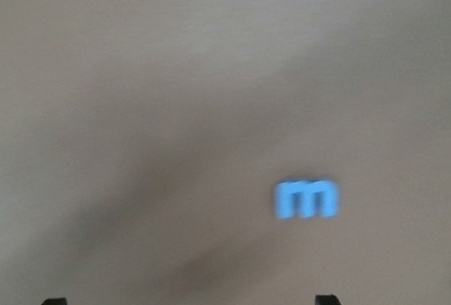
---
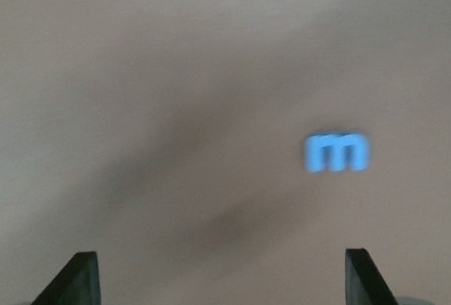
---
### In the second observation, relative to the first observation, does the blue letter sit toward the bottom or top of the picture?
top

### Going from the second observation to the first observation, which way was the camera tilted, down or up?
up

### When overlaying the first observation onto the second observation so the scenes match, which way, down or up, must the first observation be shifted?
up

